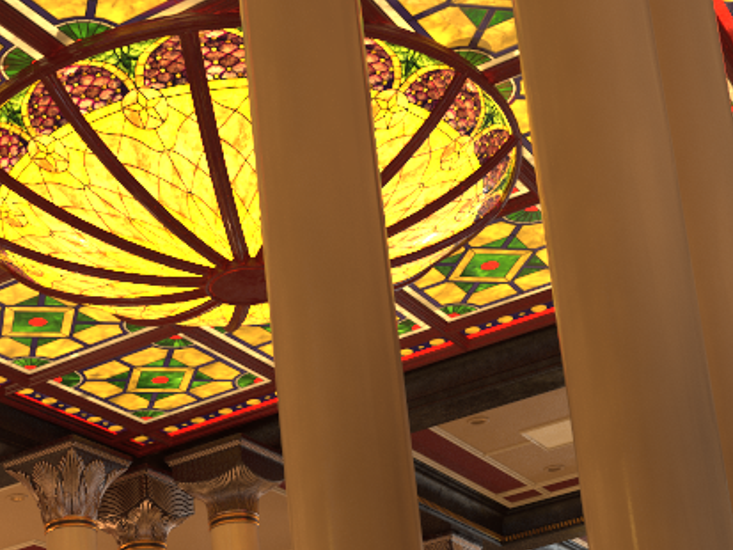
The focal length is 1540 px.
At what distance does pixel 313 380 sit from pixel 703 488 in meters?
1.11

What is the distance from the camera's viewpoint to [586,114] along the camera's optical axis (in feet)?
13.1

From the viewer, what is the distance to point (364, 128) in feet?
14.8

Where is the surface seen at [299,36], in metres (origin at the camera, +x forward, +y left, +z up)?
(4.56, 0.20, 0.64)

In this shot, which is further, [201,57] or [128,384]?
[128,384]

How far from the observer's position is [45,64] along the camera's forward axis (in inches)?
286

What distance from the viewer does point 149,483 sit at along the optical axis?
11.4 m

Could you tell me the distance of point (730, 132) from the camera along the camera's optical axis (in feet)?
16.0

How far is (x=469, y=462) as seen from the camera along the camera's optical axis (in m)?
13.1

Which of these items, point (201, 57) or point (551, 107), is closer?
point (551, 107)

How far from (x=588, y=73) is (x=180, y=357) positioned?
674 centimetres

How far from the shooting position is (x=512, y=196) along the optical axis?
9001 millimetres

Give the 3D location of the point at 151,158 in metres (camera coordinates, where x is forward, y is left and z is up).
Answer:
(7.49, 1.01, 0.51)

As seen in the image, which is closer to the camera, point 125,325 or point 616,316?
point 616,316

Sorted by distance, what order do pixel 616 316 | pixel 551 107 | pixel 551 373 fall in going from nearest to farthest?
1. pixel 616 316
2. pixel 551 107
3. pixel 551 373

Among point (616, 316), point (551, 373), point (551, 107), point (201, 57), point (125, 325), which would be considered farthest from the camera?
point (551, 373)

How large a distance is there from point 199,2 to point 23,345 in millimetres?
3567

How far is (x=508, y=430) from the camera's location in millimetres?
12495

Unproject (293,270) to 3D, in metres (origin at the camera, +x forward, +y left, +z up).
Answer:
(4.28, 0.20, 0.01)

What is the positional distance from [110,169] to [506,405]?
524 centimetres

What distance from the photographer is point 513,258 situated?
9.70 m

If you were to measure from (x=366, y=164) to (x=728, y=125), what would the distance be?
117cm

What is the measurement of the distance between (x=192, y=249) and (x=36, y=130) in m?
0.95
